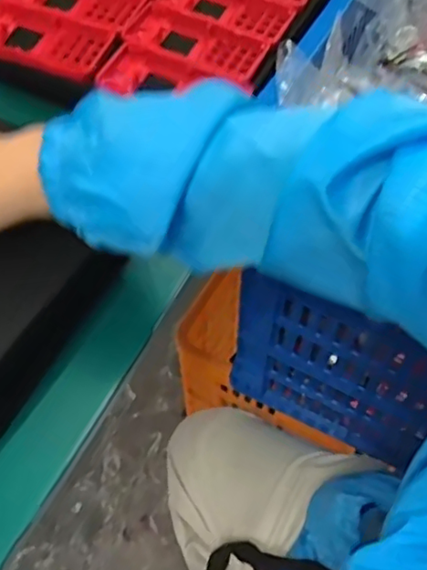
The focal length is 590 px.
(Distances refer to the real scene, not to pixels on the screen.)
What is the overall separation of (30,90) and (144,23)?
4.85 inches

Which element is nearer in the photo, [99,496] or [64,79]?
[64,79]

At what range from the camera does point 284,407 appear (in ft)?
2.471

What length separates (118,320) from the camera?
49.1 cm

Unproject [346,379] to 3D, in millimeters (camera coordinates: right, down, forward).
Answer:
(146, 105, 640)

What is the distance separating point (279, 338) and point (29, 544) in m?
0.651

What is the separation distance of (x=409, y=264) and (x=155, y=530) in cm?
89.8

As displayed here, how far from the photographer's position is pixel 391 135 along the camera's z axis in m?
0.293

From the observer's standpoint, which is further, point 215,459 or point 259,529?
point 215,459

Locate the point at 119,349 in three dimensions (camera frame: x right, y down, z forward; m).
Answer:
(-0.080, 0.055, 0.500)

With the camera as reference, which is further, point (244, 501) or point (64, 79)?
point (244, 501)

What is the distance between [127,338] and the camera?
19.79 inches

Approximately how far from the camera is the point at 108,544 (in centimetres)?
100.8

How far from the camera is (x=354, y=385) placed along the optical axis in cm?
63.9

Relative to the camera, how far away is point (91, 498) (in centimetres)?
104.5

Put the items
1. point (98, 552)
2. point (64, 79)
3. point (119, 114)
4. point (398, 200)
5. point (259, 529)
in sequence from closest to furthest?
point (398, 200) → point (119, 114) → point (64, 79) → point (259, 529) → point (98, 552)

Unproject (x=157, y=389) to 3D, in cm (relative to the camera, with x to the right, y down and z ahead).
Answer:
(-11.5, 21.6, 120.4)

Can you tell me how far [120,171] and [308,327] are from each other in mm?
327

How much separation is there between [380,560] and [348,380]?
1.296 ft

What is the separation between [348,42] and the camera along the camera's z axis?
2.230 ft

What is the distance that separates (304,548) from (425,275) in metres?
0.306

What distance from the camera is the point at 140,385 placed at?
1.187 m

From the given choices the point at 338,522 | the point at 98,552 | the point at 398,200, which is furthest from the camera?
the point at 98,552
